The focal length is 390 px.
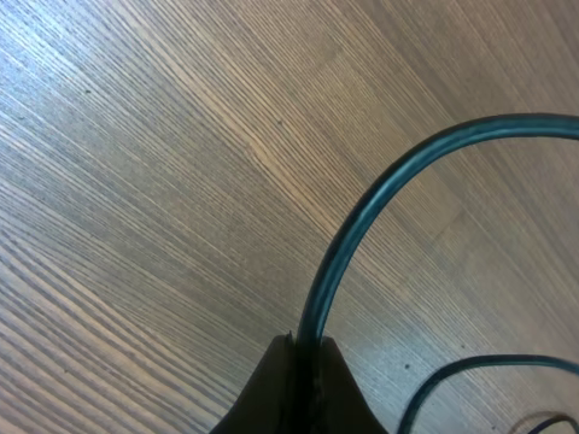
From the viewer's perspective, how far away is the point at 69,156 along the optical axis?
0.218 m

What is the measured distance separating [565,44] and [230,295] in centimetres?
36.3

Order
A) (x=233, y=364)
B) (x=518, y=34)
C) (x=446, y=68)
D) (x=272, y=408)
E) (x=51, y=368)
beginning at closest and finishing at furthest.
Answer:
(x=272, y=408), (x=51, y=368), (x=233, y=364), (x=446, y=68), (x=518, y=34)

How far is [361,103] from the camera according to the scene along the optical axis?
0.904 feet

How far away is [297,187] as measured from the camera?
266 millimetres

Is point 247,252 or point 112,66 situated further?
point 247,252

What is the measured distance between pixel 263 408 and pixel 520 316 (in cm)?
37.8

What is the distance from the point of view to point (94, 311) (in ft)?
0.761

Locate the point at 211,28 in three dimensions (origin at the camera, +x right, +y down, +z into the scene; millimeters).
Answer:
(-46, -113, 235)

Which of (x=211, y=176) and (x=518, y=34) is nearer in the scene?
(x=211, y=176)

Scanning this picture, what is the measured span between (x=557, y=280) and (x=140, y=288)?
1.247 ft

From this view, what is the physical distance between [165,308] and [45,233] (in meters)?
0.079

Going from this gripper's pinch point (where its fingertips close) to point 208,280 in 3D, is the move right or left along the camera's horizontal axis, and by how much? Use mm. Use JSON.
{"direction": "left", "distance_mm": 55}

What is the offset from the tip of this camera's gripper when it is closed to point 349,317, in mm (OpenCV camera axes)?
(42, 42, 198)

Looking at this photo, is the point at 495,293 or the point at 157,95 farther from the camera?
the point at 495,293

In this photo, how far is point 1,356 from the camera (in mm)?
218

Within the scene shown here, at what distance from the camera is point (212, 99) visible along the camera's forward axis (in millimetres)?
241

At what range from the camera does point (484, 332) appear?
0.345m

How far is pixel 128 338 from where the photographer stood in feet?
0.788

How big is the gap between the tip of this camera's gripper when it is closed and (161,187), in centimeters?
17.0

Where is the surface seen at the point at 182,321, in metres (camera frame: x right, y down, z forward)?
(-0.067, 0.066, 0.250)

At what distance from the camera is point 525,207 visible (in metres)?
0.345

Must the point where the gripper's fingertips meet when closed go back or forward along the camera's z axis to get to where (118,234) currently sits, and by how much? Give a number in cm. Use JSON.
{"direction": "forward", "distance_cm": 13.6}

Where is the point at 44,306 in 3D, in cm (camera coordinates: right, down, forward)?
(-13.7, 5.0, 22.3)

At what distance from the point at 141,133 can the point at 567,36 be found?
372 mm

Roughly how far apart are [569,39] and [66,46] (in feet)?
1.316

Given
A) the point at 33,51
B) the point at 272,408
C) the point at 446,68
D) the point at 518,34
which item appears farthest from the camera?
the point at 518,34
